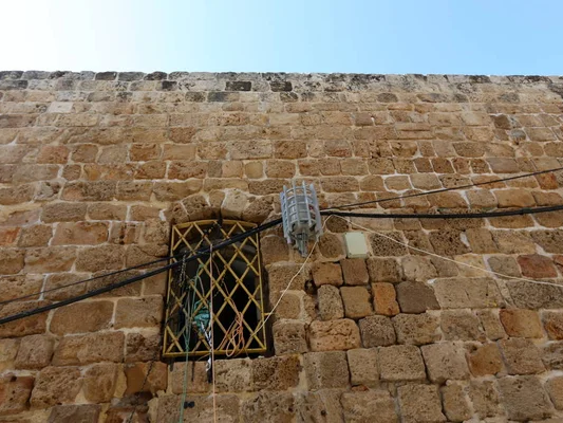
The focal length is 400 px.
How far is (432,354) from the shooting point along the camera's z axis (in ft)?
8.79

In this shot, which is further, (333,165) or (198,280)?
(333,165)

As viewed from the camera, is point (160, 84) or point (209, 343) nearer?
point (209, 343)

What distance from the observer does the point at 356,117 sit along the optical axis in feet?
13.6

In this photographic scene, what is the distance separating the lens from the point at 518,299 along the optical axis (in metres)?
2.99

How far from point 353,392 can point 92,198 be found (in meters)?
2.50

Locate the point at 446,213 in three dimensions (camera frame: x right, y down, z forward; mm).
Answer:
(1419, 13, 3457)

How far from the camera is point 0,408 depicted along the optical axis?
2380mm

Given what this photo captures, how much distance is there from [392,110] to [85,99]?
3.15 metres

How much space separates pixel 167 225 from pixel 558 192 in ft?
11.6

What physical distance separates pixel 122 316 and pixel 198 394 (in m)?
0.76

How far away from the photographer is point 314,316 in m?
2.83

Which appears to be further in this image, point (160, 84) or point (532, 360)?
point (160, 84)

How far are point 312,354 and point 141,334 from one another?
115cm

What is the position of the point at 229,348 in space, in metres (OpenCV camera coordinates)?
(-0.35, 0.93, 2.74)

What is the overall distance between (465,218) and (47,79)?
432 cm

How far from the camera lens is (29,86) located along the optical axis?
13.6 feet

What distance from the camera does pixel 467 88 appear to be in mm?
4578

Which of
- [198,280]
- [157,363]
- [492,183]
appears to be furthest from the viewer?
[492,183]

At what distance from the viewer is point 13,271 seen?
2.91m

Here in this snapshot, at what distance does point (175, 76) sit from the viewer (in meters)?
4.32

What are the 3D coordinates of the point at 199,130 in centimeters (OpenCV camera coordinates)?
(-80, -78, 389)

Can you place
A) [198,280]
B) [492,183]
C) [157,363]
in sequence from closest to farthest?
[157,363]
[198,280]
[492,183]
